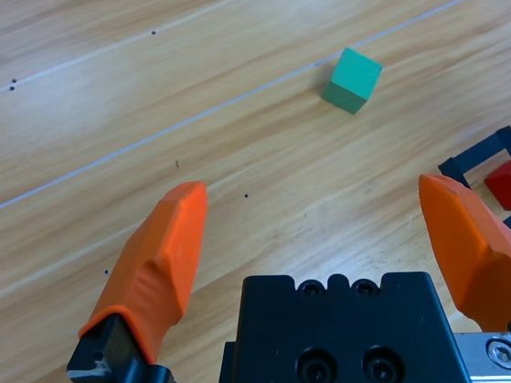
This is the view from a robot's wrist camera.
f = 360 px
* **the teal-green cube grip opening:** 0.041 m.
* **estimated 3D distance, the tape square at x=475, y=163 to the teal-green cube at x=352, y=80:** 0.165 m.
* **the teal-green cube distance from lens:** 0.331 m.
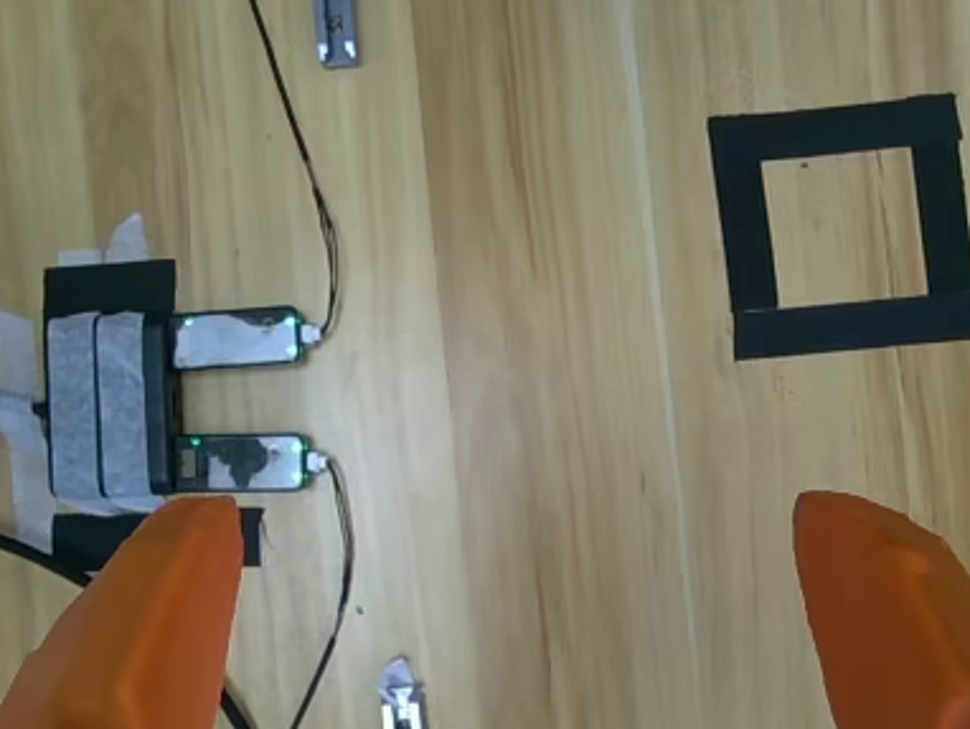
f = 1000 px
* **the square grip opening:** 0.102 m.
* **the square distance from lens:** 0.411 m.
